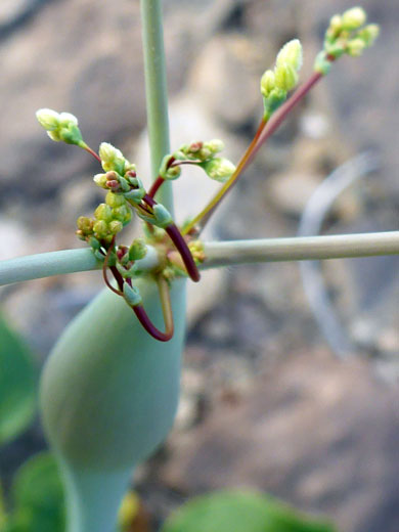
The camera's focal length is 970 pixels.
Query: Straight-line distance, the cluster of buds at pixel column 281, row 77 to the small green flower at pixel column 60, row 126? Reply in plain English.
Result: Best guess: 1.6 centimeters.
